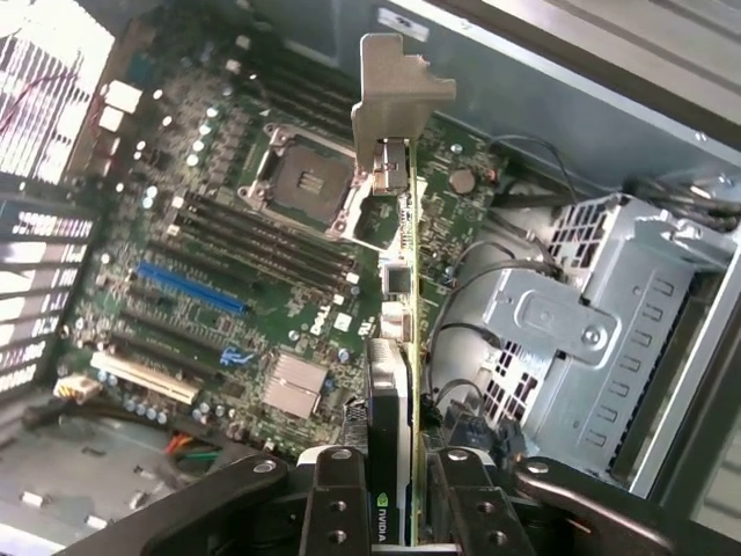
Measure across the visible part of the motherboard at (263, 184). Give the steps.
True span ≈ 30.8 cm
Edges: (200, 421), (298, 54)
Apparent span = sqrt((298 - 200)^2 + (421 - 54)^2) = 380 px
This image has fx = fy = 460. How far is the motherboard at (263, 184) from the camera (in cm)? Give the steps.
Distance = focal length * true span / apparent span = 460 * 30.8 / 380 = 37.3 cm
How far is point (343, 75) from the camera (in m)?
0.37
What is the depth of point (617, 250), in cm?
30.5
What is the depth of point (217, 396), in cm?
37.8
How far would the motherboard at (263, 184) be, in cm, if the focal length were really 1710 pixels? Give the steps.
Distance = focal length * true span / apparent span = 1710 * 30.8 / 380 = 138.6 cm
